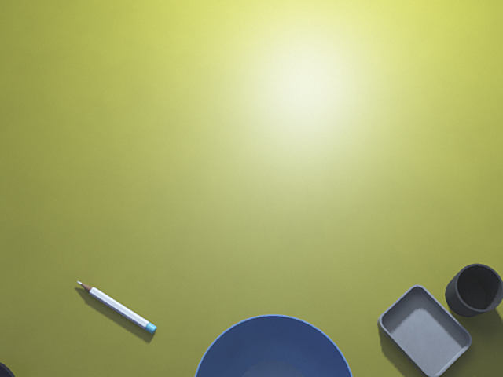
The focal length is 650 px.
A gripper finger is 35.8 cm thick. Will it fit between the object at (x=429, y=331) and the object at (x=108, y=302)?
no
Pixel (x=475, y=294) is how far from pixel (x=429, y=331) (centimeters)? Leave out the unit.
6.5
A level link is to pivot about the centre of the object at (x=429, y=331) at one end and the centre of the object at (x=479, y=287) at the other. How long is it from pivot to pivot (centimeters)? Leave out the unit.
6.4
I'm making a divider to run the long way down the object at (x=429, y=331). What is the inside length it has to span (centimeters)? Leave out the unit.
8.0
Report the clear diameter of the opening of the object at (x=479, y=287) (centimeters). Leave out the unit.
4.5
